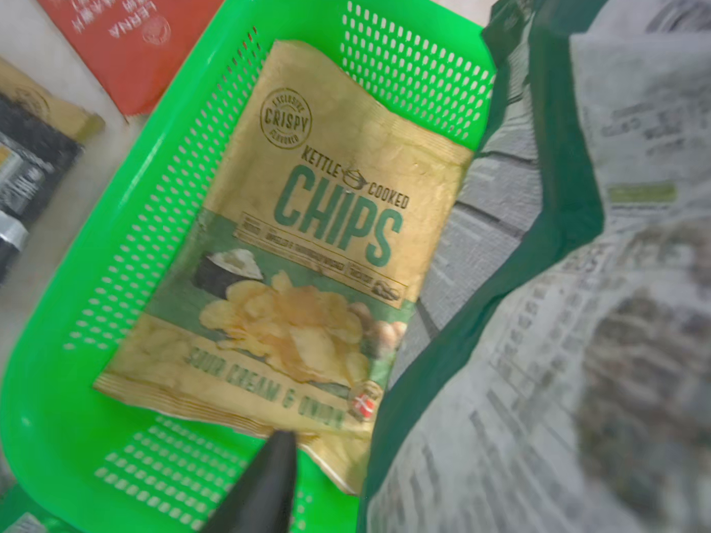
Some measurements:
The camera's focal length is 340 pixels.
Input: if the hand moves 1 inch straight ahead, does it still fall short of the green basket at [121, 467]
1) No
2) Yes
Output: 2)
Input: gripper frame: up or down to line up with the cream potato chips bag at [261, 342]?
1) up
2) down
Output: 2)
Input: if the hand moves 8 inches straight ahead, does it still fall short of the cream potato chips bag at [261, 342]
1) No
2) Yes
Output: 1)
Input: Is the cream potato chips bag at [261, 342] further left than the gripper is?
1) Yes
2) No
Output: 1)
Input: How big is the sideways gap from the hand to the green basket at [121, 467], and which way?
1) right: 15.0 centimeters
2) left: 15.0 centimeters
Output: 2)
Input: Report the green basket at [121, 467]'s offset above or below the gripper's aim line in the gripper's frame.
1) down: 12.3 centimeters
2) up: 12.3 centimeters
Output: 1)
